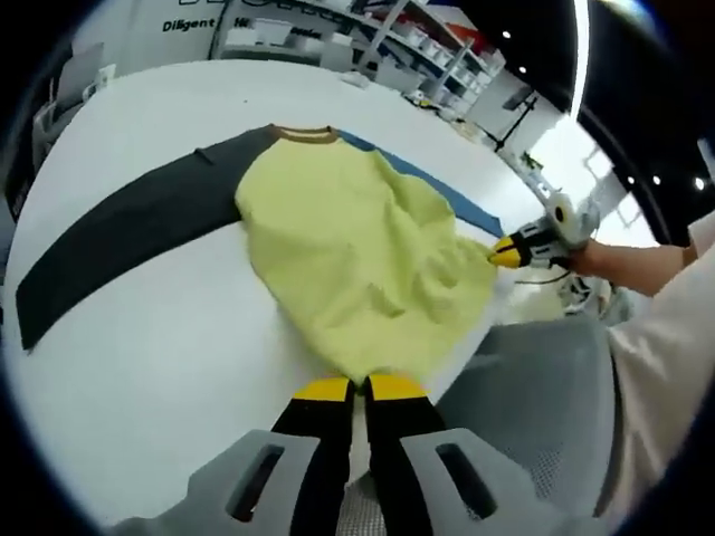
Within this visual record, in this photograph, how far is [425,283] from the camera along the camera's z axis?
0.250 meters

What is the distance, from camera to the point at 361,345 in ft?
0.615

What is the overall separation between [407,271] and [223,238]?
0.626ft

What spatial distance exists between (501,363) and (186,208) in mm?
389

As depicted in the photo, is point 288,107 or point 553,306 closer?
point 288,107

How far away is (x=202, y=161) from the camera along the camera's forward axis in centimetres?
22.8

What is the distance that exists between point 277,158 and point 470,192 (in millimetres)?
491

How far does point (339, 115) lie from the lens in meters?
0.482

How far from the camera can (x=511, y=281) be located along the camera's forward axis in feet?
1.309

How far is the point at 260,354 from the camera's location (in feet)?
0.517

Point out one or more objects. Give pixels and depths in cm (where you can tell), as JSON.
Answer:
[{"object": "garment", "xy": [358, 268], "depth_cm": 22.4}, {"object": "white tabletop", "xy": [144, 381]}]

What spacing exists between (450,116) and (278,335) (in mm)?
1559

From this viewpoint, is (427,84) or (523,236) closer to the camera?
(523,236)

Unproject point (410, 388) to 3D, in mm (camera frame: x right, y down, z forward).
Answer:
(21, 52, 92)

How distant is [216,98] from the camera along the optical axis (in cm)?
33.0

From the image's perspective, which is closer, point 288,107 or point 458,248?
point 458,248

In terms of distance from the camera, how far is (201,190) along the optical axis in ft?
0.679

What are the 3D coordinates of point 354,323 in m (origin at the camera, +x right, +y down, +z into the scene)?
(-0.006, 0.047, 0.197)
